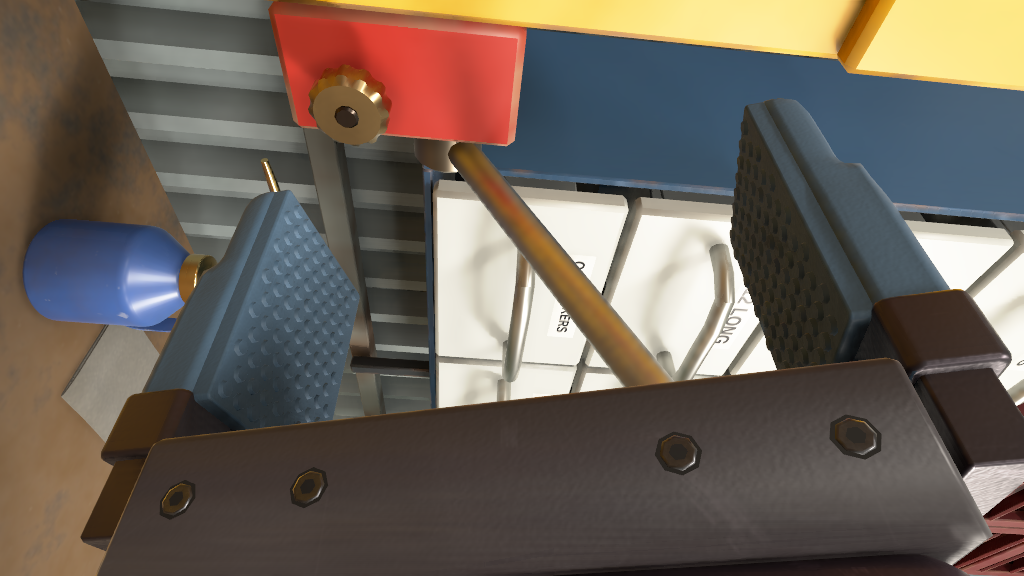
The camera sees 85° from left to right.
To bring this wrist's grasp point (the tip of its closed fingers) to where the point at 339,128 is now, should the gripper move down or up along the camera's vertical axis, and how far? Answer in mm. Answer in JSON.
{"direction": "up", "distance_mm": 40}

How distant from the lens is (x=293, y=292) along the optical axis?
0.119 meters

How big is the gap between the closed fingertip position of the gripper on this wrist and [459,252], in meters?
0.240

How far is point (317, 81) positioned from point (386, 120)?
2.6cm

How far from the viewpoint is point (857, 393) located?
0.200 ft

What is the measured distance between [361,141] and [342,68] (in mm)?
25

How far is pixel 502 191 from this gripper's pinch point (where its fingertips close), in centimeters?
10.2

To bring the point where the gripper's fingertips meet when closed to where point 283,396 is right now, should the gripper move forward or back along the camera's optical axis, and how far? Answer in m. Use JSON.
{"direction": "back", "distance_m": 0.020}

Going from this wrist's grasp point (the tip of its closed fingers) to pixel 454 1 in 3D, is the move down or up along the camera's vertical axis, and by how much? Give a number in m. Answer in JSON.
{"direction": "up", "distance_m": 0.079}

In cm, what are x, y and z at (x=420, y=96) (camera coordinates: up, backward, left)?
(7.3, -21.6, 3.5)

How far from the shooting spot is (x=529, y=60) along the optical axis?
16.91 inches

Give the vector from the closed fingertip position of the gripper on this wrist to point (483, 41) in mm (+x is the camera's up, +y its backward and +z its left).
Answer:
(70, -69, 12)

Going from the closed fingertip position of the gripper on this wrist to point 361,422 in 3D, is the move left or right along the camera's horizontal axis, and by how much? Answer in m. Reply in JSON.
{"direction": "left", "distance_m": 0.021}

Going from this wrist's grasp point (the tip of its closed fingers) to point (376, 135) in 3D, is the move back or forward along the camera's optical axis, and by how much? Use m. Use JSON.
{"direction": "forward", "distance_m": 0.072}

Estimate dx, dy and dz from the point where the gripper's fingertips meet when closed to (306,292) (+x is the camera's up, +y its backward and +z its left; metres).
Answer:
(-0.018, 0.006, 0.047)

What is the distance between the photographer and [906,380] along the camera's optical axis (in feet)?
0.199

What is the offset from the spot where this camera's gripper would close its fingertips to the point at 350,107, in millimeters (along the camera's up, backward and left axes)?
(45, -63, 57)

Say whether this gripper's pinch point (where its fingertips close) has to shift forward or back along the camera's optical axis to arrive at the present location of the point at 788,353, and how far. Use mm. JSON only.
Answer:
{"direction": "back", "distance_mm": 29}

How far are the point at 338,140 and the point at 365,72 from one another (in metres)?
0.026

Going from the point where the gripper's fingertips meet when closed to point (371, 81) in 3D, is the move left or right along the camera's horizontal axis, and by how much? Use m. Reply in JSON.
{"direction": "left", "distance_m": 0.050}
